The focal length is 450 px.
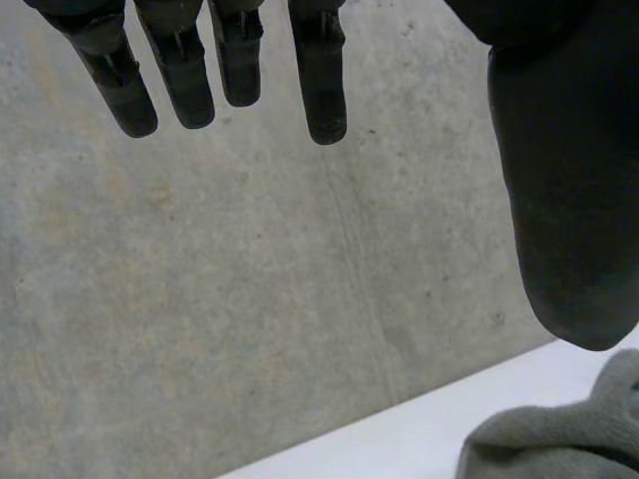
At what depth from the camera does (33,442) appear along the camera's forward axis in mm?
578

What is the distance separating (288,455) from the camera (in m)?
0.64

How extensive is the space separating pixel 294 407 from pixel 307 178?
34.2 cm

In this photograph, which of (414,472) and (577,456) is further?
(414,472)

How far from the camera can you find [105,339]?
23.56 inches

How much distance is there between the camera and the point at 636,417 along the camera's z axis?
377 mm

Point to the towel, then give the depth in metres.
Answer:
(574, 458), 0.392 metres

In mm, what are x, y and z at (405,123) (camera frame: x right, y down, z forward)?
(135, -182, 700)

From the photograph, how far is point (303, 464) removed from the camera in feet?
1.99

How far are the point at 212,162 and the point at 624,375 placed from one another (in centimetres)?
54.7

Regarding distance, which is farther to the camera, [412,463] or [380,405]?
[380,405]

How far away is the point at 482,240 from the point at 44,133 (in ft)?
2.17

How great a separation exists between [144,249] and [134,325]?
10.5 centimetres

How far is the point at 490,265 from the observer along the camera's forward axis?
0.74 m

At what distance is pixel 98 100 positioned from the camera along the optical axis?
593 mm

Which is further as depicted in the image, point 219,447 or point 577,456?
point 219,447

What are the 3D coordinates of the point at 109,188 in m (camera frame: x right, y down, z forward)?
(-0.282, -0.069, 0.598)

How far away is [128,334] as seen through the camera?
605 millimetres
